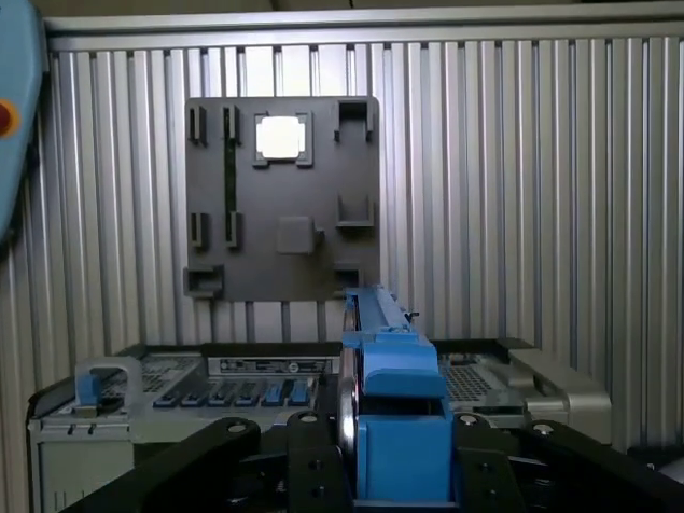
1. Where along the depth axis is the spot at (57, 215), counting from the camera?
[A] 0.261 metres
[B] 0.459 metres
[B] 0.459 metres
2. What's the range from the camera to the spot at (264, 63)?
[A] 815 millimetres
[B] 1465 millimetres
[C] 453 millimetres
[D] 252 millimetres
[C] 453 millimetres
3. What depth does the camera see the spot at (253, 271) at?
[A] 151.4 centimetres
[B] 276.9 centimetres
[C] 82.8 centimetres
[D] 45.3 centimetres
[D] 45.3 centimetres
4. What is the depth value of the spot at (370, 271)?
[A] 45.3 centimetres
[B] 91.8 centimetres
[A] 45.3 centimetres
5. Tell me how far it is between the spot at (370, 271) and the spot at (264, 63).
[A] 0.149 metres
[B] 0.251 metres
[B] 0.251 metres
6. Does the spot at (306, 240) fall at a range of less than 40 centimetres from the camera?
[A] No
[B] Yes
[B] Yes
